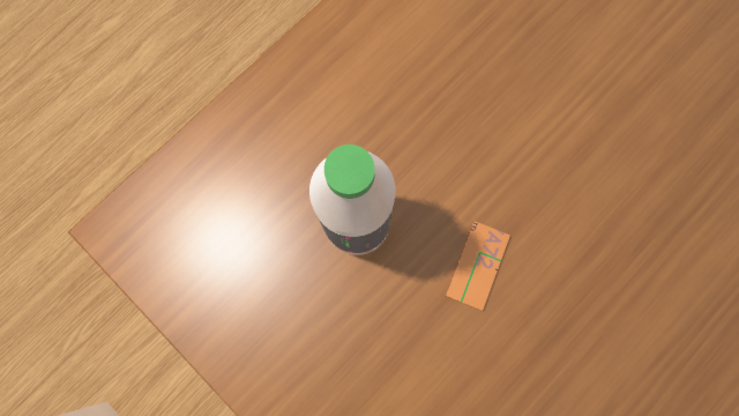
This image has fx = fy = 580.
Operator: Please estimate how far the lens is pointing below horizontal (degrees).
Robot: 79°
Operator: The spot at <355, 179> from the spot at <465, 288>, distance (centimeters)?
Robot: 20.4 centimeters
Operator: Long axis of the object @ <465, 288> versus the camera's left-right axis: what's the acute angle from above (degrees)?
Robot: 68°
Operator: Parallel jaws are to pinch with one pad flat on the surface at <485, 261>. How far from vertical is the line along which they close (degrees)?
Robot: 0°
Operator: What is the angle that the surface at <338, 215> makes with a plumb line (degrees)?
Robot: 24°
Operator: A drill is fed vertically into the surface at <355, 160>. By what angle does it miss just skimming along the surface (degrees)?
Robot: 90°
